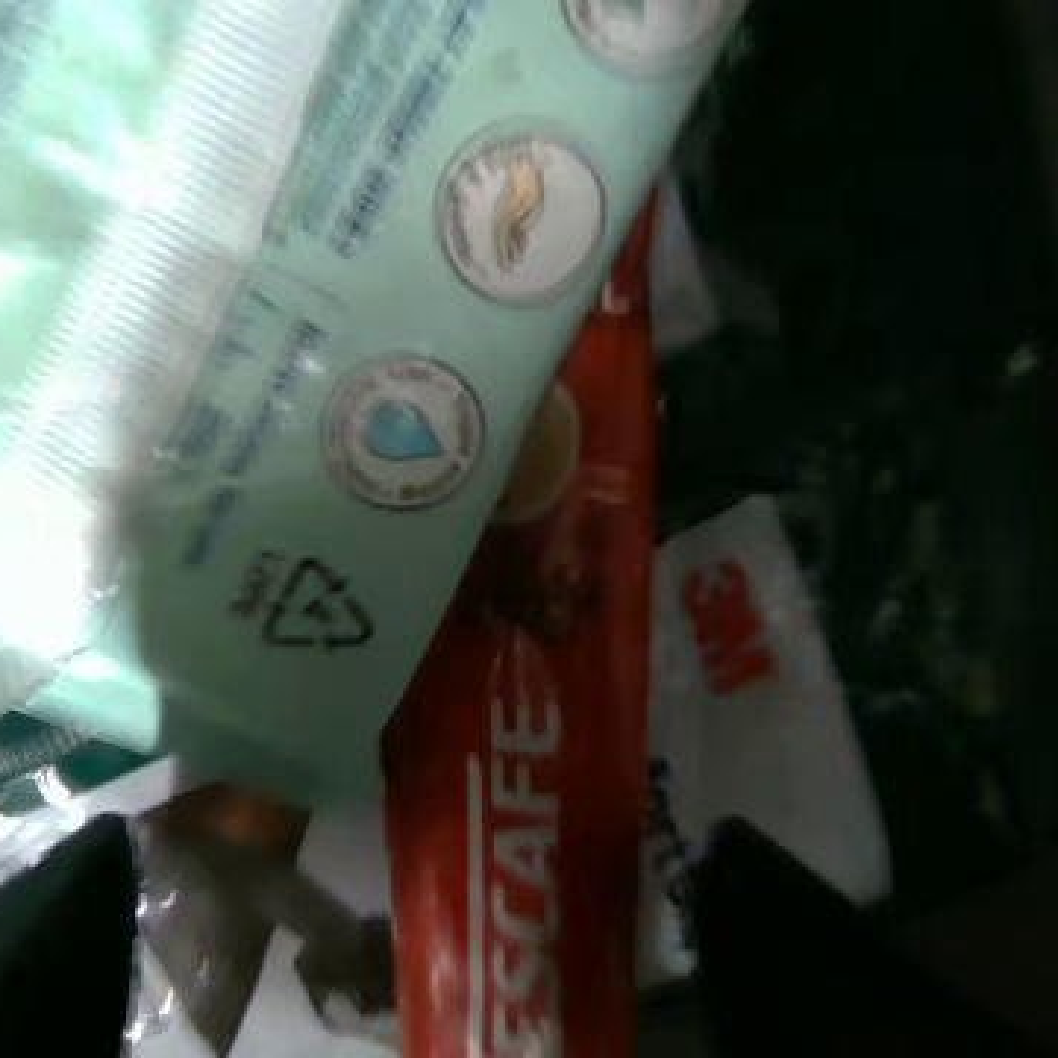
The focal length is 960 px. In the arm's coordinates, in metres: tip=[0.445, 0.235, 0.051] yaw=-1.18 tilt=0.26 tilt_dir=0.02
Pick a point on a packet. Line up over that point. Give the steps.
Packet: pixel (515, 730)
Spot straight below the gripper: (400, 860)
Offset right in the picture ≈ 0.011 m
Offset up in the picture ≈ 0.015 m
Picture right, in the arm's axes = (cos(yaw), sin(yaw)) = (cos(-1.18), sin(-1.18)) = (0.381, -0.925)
Picture up, in the arm's axes = (-sin(yaw), cos(yaw)) = (0.925, 0.381)
Move = offset right × picture right + offset up × picture up = 0.011 × (0.381, -0.925) + 0.015 × (0.925, 0.381) = (0.018, -0.004) m
Goal = tip + move = (0.445, 0.235) + (0.018, -0.004) = (0.463, 0.231) m
Length of the move = √(0.018² + (-0.004)²) = 0.018 m
Lined up before moving (within 0.02 m)? 0.018 < 0.02, so yes
